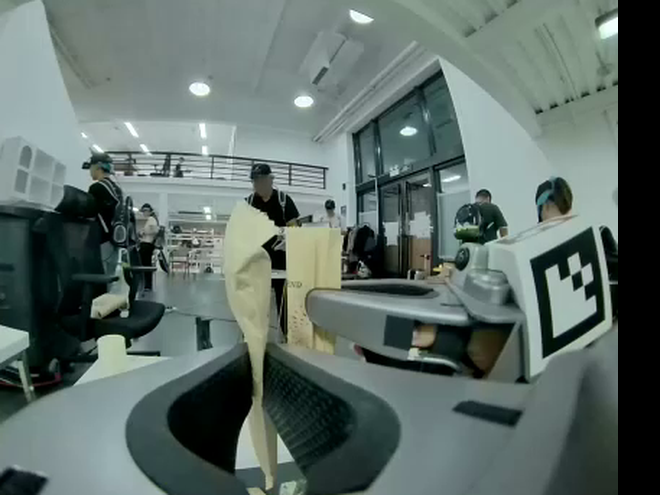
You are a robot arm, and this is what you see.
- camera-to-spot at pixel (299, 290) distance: 161 millimetres
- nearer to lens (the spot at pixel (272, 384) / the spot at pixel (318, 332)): The spot at pixel (272, 384)
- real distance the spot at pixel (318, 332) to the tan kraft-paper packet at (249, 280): 89 millimetres
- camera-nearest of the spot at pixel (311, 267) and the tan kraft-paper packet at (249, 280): The tan kraft-paper packet at (249, 280)
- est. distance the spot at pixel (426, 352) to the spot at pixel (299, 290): 91 millimetres
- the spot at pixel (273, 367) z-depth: 93 millimetres
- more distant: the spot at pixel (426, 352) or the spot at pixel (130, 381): The spot at pixel (426, 352)
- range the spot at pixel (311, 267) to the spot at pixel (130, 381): 129 millimetres
